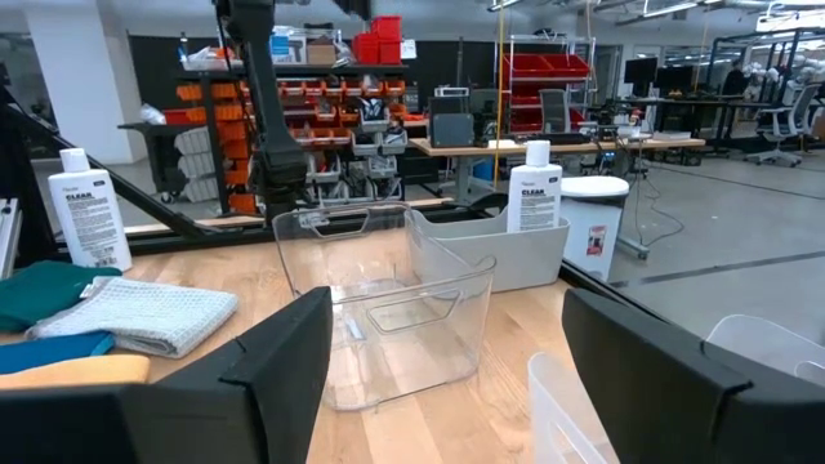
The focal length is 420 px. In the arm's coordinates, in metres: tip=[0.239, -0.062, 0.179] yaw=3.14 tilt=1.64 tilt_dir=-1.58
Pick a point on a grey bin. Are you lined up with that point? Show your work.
Grey bin: pixel (529, 251)
Going straight down, the gripper lands: below the image
Offset right in the image ≈ 0.135 m
Offset up in the image ≈ 0.403 m
Image right, in the arm's axes = (cos(yaw), sin(yaw)) = (cos(3.14), sin(3.14)) = (-1.000, 0.002)
Image up, in the arm's axes = (-sin(yaw), cos(yaw)) = (-0.002, -1.000)
Move = offset right × image right + offset up × image up = 0.135 × (-1.000, 0.002) + 0.403 × (-0.002, -1.000) = (-0.136, -0.403) m
New position = tip + move = (0.239, -0.062) + (-0.136, -0.403) = (0.103, -0.465) m
Distance to move = √((-0.136)² + (-0.403)²) = 0.425 m
Lined up (within 0.02 m)? 0.425 ≥ 0.02, so no
